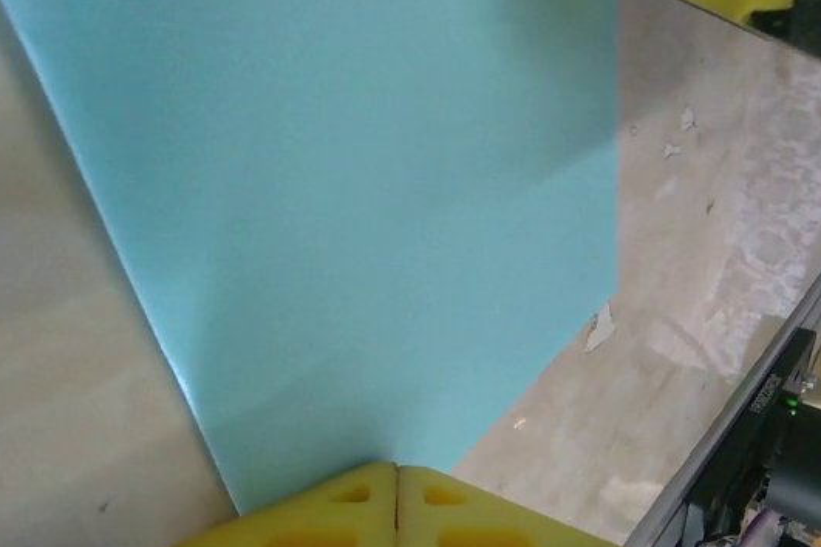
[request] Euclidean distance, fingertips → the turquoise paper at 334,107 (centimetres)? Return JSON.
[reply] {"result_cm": 5.9}
